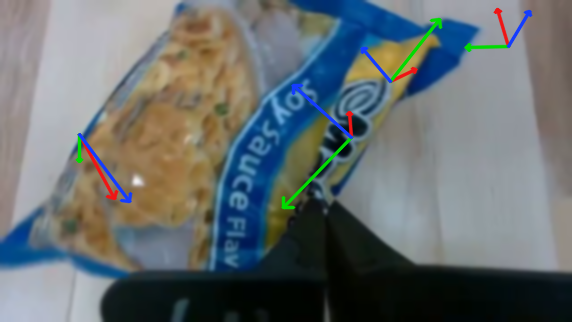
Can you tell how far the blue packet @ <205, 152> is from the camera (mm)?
approx. 91 mm
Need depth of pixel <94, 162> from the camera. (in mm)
approx. 88 mm
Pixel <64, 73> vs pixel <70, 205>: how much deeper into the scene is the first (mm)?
approx. 70 mm
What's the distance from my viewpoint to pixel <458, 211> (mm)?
approx. 118 mm
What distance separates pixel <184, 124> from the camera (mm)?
approx. 90 mm
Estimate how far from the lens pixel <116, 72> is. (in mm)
approx. 152 mm
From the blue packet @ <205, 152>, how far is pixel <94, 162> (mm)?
approx. 34 mm
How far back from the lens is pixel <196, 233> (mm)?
approx. 90 mm
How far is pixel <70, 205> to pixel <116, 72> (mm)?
approx. 93 mm
